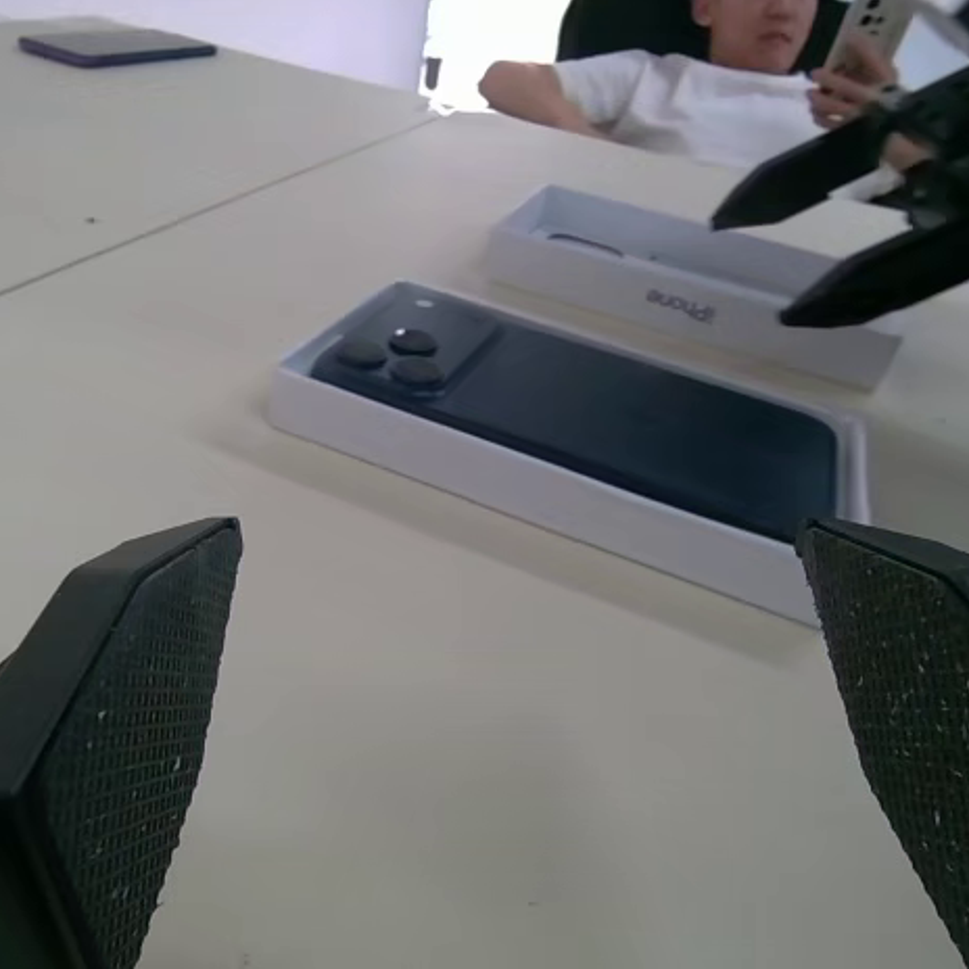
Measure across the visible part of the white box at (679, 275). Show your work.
True size ≈ 18.1 cm
Edges: (499, 223), (900, 339)
Apparent size = √((900 - 499)² + (339 - 223)²) = 417 px
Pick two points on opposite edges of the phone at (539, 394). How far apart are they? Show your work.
True size ≈ 15.3 cm
Edges: (346, 331), (839, 492)
Apparent size = √((839 - 346)² + (492 - 331)²) = 519 px
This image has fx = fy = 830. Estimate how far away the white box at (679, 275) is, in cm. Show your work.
Depth = focal length · true size / apparent size = 830 · 18.1 / 417 = 36.0 cm
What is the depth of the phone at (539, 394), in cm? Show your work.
Depth = focal length · true size / apparent size = 830 · 15.3 / 519 = 24.5 cm
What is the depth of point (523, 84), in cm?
100.1
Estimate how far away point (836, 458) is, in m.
0.245
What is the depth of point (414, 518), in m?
0.226
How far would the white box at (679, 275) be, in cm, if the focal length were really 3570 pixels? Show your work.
Depth = focal length · true size / apparent size = 3570 · 18.1 / 417 = 155.0 cm
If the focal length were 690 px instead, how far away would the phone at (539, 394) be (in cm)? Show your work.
Depth = focal length · true size / apparent size = 690 · 15.3 / 519 = 20.3 cm
